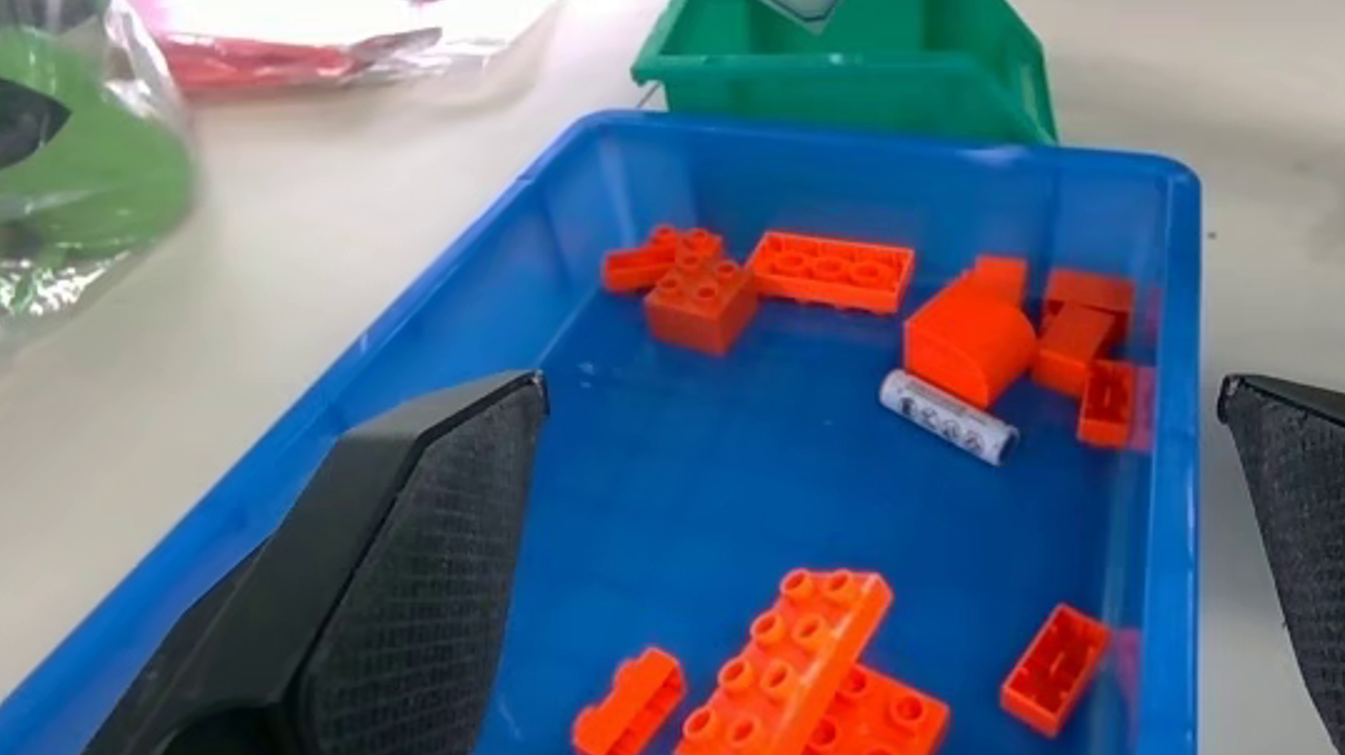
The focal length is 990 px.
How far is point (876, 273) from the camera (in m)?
0.36
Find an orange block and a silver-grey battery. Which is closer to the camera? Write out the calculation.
Orange block: at (741, 741), depth ≈ 22.3 cm
Silver-grey battery: at (913, 401), depth ≈ 30.9 cm
Compare the depths: 22.3 < 30.9
Closer: orange block
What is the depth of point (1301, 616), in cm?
8.5
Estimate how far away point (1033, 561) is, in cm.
27.1
